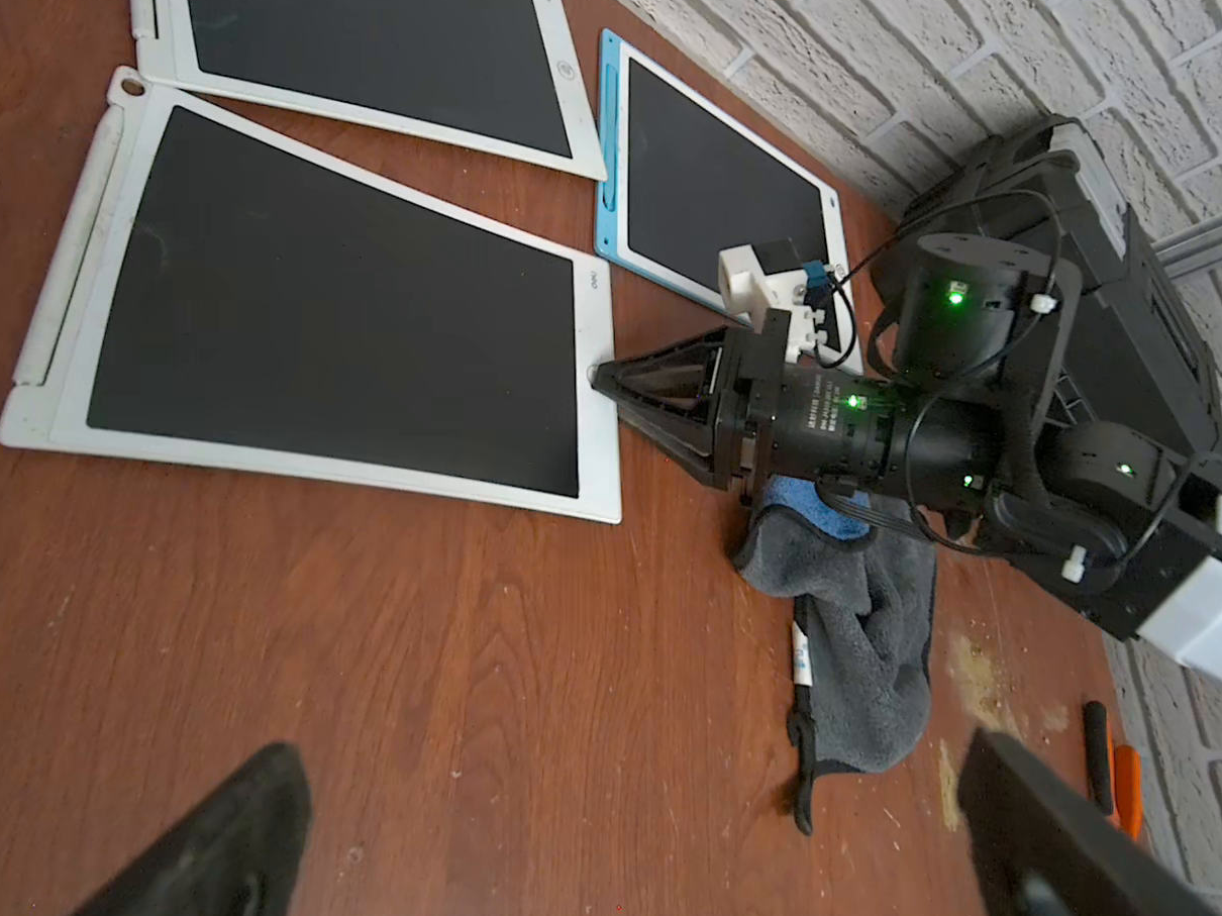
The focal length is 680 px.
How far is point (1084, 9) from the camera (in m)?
0.57
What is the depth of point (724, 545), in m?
0.42
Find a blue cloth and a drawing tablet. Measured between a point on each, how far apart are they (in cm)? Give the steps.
Blue cloth: at (795, 501), depth: about 42.7 cm
Drawing tablet: at (310, 5), depth: about 35.2 cm
Offset in the image plane: about 36.8 cm
Depth offset = 42.7 - 35.2 = 7.5 cm
Distance = sqrt(offset in the image plane^2 + depth offset^2) = sqrt(36.8^2 + 7.5^2) = 37.6 cm
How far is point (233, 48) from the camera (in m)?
0.32
